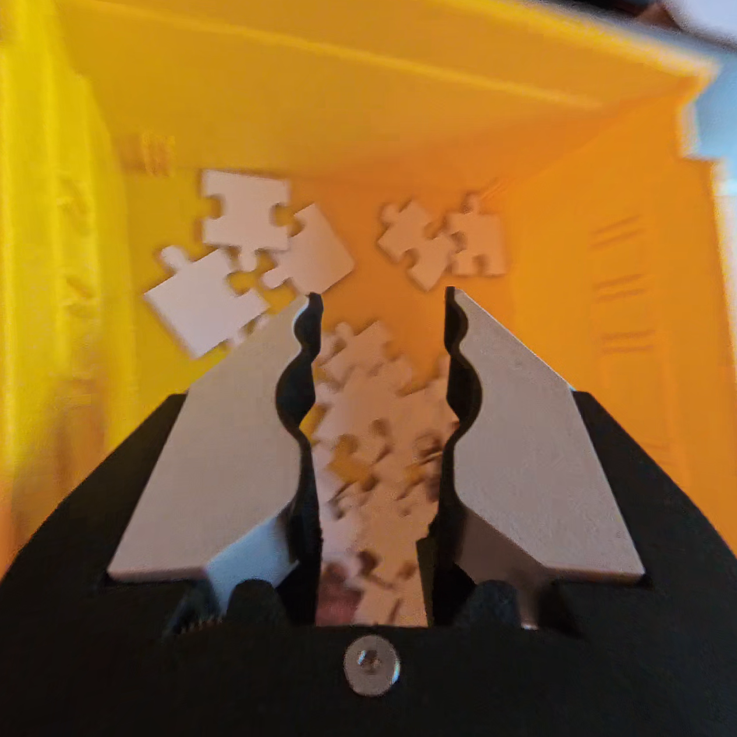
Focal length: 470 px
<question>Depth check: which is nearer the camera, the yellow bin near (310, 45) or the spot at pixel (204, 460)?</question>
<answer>That's the spot at pixel (204, 460).</answer>
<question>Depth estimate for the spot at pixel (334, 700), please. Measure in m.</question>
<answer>Maybe 0.050 metres.</answer>
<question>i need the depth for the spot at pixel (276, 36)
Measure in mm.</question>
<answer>125 millimetres, roughly.</answer>
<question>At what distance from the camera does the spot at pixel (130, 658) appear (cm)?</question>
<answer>It's 5.7 centimetres away.</answer>
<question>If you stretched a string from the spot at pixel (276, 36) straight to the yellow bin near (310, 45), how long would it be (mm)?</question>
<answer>They're about 10 millimetres apart.</answer>
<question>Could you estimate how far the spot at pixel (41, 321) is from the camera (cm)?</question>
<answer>I'd say 9.6 centimetres.</answer>
